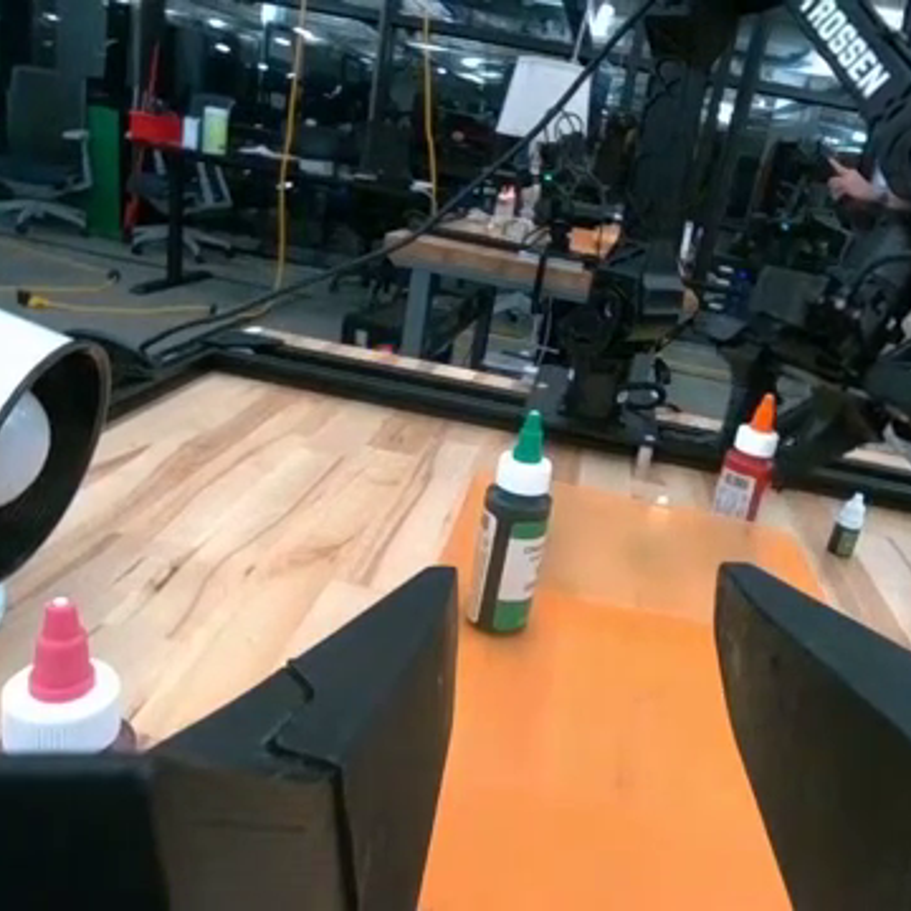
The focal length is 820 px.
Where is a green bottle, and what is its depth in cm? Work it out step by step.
Location: (517, 514)
Edge pixels: (497, 630), (533, 413)
Size in the image = sqrt((533 - 497)**2 + (630 - 413)**2) = 220 px
Physical size ~ 11.8 cm
Depth = focal length * physical size / size in the image = 820 * 11.8 / 220 = 44.0 cm
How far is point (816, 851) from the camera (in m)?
0.08
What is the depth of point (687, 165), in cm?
68.3
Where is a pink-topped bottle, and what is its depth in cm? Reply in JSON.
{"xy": [61, 694], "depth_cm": 20.5}
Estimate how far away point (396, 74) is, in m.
3.83
